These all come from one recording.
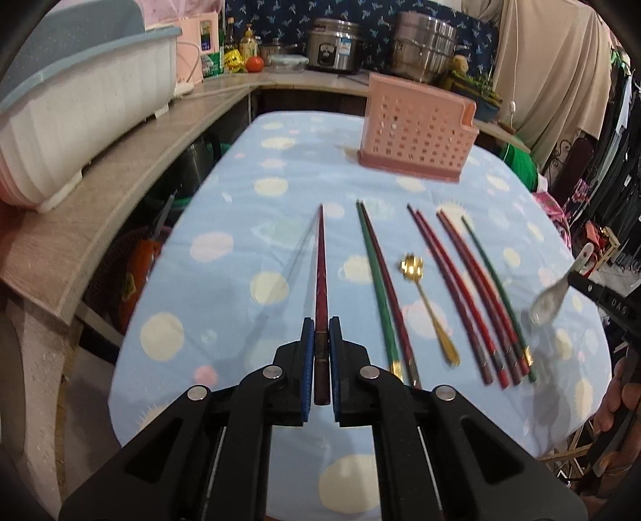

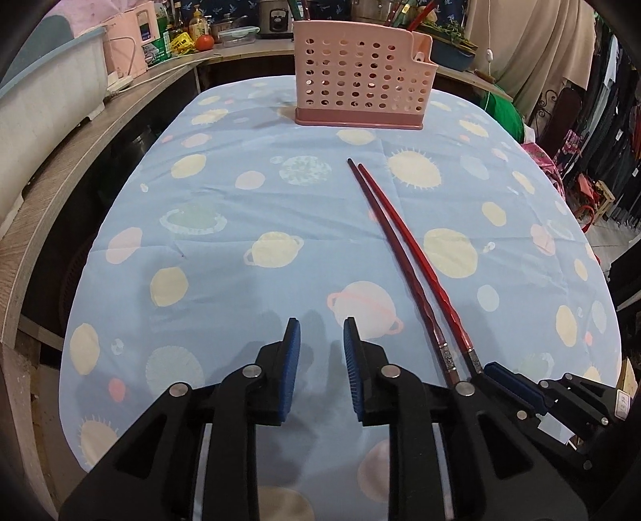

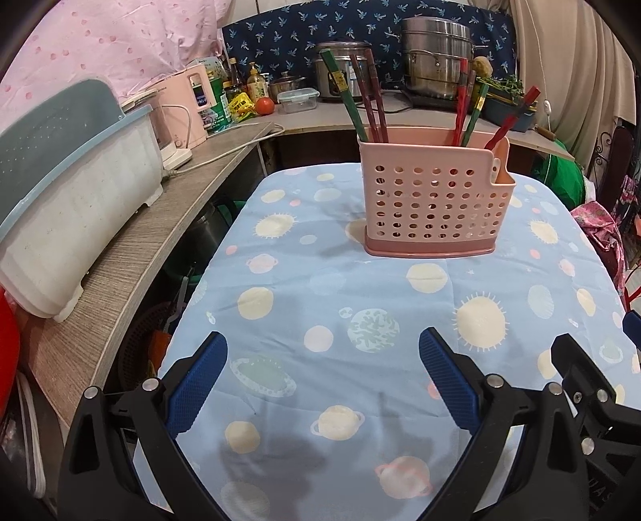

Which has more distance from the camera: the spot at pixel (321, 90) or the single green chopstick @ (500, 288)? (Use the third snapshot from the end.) The spot at pixel (321, 90).
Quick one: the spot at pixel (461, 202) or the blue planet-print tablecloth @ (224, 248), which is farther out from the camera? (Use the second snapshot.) The spot at pixel (461, 202).
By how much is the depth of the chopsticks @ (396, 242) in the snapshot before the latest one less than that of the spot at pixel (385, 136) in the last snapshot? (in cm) 5.7 cm.
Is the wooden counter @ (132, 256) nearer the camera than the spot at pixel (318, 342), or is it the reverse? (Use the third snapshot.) The spot at pixel (318, 342).
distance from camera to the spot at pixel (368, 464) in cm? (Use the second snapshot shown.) 10.8 cm.
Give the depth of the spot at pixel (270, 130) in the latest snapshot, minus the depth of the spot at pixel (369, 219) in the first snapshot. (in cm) 34.6 cm.
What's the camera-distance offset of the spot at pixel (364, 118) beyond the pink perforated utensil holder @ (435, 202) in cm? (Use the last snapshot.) 39.0 cm.
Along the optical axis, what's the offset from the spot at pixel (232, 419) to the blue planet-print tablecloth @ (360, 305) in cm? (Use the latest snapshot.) 7.3 cm.
